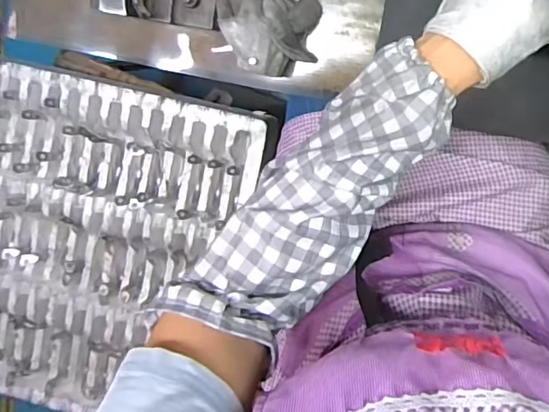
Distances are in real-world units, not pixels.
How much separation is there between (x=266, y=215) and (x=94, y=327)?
0.632 metres

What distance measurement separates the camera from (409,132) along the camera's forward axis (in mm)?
324

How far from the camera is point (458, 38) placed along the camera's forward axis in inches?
12.38

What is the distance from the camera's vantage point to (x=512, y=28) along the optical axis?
302mm

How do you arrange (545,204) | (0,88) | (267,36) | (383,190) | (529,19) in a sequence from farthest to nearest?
(0,88) → (545,204) → (267,36) → (383,190) → (529,19)

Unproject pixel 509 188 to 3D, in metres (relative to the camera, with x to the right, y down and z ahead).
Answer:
(0.254, -0.019, 0.524)

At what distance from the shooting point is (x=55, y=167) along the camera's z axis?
2.904ft

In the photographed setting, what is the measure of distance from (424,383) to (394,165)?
0.141 metres

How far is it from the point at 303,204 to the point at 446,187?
252 millimetres

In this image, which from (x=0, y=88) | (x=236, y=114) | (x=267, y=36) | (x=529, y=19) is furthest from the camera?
(x=0, y=88)

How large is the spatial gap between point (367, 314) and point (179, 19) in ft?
1.084

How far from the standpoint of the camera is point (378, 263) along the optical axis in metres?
0.510

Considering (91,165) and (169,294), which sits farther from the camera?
(91,165)

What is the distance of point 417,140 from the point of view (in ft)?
1.054

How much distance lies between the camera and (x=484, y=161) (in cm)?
53.0

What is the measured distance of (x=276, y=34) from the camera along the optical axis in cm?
45.0

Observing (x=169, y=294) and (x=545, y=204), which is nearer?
(x=169, y=294)

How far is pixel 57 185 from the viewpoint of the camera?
33.75 inches

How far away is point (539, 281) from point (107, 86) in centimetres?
66.1

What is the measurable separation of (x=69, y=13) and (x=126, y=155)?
0.339m

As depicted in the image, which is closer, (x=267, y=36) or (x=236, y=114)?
(x=267, y=36)

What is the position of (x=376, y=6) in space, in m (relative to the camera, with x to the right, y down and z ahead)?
(0.101, -0.197, 0.472)

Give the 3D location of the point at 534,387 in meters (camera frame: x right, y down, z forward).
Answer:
(0.145, 0.099, 0.283)
